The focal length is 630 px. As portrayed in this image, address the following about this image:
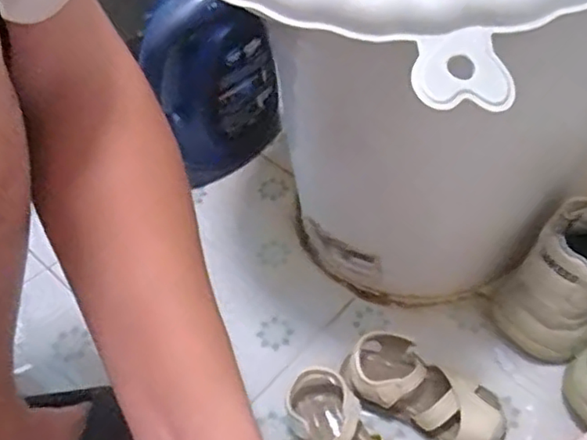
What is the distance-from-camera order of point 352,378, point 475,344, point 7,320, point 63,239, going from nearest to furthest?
point 63,239 < point 7,320 < point 352,378 < point 475,344

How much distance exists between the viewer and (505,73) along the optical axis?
0.358m

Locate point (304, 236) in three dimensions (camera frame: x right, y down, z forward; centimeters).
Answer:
(1.4, 1.8, 77.0)

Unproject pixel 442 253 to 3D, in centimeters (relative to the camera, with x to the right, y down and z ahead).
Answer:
(16.4, 3.6, 68.9)

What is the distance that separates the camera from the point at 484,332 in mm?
676

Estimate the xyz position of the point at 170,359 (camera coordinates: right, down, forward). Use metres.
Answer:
(-0.063, 0.071, 0.339)

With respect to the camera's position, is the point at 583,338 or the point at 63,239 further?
the point at 583,338

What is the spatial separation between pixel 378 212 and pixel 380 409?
0.188 meters

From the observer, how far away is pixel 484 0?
0.354 m

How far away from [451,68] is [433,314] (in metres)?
0.401

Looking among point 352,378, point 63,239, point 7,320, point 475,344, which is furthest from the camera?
point 475,344

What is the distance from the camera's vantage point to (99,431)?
575 mm

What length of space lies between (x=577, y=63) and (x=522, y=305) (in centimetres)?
79.3

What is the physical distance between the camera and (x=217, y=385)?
33.9 cm

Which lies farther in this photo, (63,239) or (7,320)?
(7,320)

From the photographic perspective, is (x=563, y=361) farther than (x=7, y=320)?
Yes

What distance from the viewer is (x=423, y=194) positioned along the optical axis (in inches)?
24.13

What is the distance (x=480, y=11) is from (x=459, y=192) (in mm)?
270

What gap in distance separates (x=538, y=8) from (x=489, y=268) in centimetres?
41.5

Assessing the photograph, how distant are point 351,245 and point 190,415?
37.6 cm

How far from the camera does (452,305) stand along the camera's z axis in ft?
2.307

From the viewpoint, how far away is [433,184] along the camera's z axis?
60.0 cm

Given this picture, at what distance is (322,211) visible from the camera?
67.2cm
